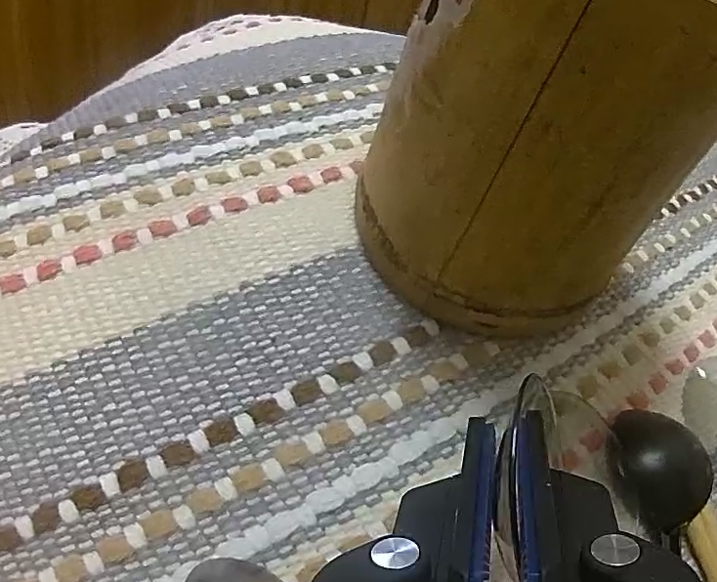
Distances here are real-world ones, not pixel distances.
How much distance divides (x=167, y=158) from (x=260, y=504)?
121 millimetres

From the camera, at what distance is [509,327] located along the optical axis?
0.175 m

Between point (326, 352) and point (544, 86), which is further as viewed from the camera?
point (326, 352)

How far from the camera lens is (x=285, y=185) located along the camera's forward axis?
204mm

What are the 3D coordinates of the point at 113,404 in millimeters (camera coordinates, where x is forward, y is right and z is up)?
(145, -64, -28)

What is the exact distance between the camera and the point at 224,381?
15.5 cm

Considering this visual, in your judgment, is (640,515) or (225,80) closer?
(640,515)

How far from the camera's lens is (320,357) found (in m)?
0.166

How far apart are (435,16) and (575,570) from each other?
0.400 ft

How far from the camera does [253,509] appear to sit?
13.7 cm

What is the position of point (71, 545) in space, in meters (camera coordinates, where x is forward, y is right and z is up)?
(0.121, -0.071, -0.057)

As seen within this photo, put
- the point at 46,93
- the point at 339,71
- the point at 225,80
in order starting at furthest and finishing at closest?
1. the point at 46,93
2. the point at 339,71
3. the point at 225,80

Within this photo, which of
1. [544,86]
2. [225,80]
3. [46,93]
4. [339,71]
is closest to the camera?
[544,86]

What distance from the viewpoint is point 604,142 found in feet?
0.394

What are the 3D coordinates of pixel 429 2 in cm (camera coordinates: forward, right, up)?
(13.8, 1.5, 7.2)

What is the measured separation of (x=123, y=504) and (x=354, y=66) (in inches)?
7.98

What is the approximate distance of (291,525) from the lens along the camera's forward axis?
13.6cm

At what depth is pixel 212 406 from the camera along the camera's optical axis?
5.94 inches

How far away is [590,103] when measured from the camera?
114 millimetres

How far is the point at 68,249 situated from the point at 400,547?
0.138 metres

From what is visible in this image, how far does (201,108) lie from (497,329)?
137mm

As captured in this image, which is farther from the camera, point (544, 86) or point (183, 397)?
point (183, 397)

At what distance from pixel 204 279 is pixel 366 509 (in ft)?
0.260
